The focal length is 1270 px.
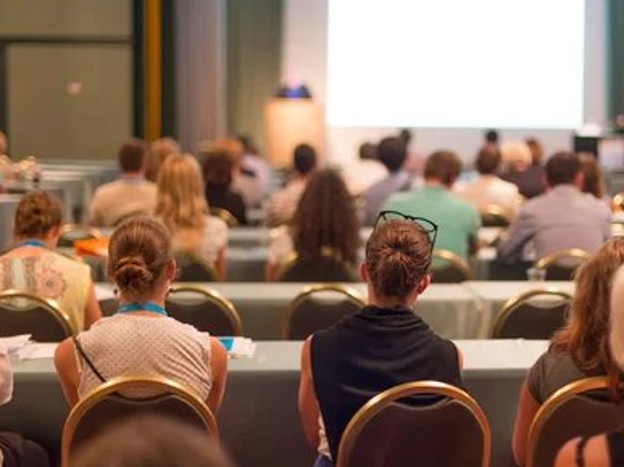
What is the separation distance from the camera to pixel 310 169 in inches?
335

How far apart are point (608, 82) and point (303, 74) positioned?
462cm

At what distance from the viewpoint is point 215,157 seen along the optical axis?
8.87m

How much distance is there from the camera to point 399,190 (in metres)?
8.77

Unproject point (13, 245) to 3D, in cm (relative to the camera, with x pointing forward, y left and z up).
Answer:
(494, 114, -5)

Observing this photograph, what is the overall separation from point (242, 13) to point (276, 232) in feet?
41.7

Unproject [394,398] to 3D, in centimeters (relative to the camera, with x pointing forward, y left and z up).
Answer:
(287, -19, -37)

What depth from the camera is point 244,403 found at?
401 cm

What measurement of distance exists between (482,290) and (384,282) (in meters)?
2.45

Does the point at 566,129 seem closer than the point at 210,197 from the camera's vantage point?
No

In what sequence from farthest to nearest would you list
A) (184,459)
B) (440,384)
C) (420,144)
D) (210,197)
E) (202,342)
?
(420,144) → (210,197) → (202,342) → (440,384) → (184,459)

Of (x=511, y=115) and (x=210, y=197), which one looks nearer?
(x=210, y=197)

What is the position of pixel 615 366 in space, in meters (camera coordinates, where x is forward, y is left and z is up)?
(2.91, -0.70, -0.31)

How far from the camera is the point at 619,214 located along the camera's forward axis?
10.00 metres

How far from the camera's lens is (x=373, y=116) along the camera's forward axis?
741 inches

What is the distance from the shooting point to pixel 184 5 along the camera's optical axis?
752 inches

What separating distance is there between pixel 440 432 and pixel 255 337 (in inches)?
102

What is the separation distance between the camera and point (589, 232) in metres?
6.59

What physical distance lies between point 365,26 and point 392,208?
40.0 ft

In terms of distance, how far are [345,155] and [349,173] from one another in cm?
625

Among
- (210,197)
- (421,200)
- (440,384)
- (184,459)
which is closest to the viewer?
(184,459)

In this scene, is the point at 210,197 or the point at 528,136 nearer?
the point at 210,197

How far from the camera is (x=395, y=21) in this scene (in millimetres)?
18532
